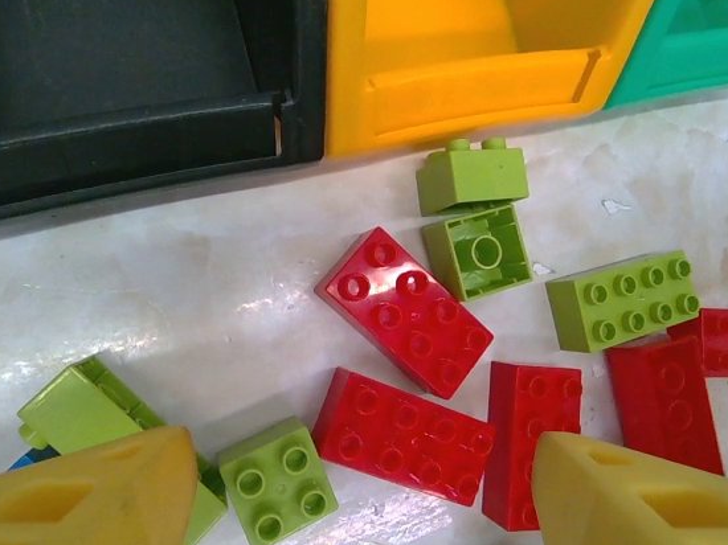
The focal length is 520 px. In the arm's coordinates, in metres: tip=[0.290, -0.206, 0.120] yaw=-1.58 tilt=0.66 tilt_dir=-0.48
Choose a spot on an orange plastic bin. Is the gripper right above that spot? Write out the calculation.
Orange plastic bin: at (475, 83)
Spot straight below the gripper: (267, 390)
Error right in the image: about 0.061 m
Error up in the image: about 0.109 m
Image right, in the arm's axes = (cos(yaw), sin(yaw)) = (cos(-1.58), sin(-1.58)) = (-0.009, -1.000)
Image up, in the arm's axes = (-sin(yaw), cos(yaw)) = (1.000, -0.009)
Move = error right * image right + error up * image up = 0.061 * (-0.009, -1.000) + 0.109 * (1.000, -0.009) = (0.108, -0.062) m
Target = tip + move = (0.290, -0.206) + (0.108, -0.062) = (0.398, -0.268) m
Length of the move = sqrt(0.108^2 + (-0.062)^2) = 0.125 m
Lined up (within 0.02 m)? 0.125 >= 0.02, so no
